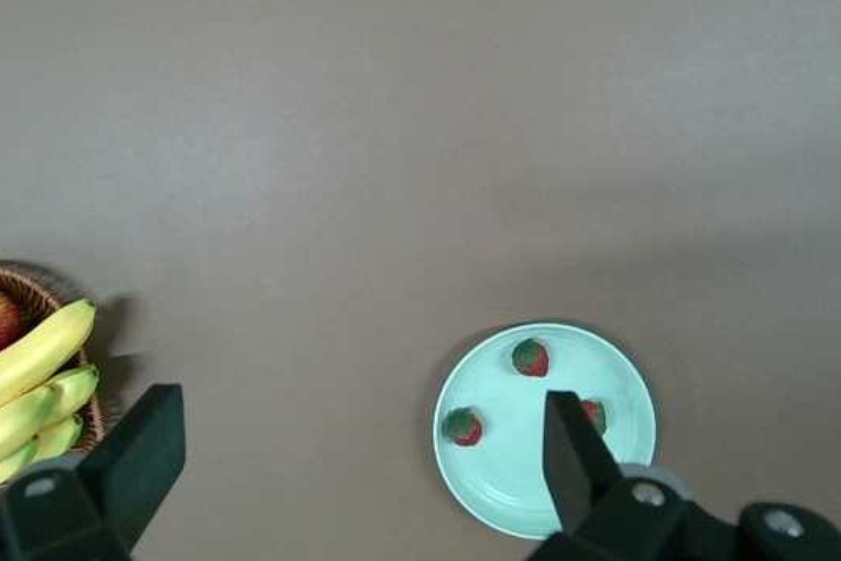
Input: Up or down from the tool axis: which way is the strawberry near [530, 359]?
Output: down
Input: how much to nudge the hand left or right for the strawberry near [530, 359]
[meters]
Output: 0.12 metres right
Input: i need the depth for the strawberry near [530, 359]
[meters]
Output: about 0.55 metres
